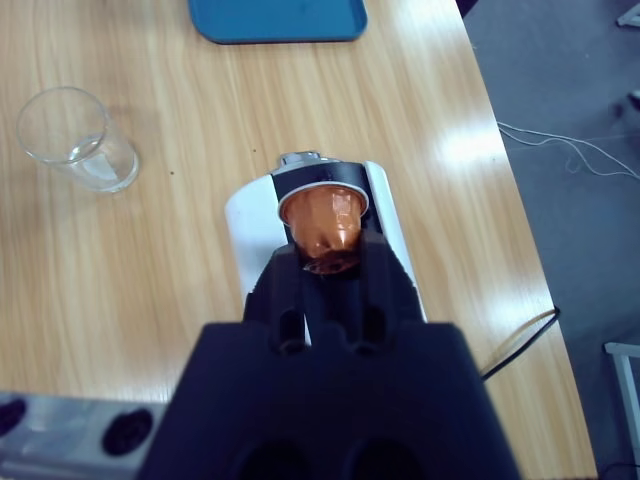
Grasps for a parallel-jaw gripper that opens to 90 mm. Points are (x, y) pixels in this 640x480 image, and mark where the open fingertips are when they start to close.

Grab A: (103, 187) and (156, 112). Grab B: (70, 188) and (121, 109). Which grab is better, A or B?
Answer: B

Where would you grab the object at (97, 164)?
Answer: [[40, 174], [118, 110]]

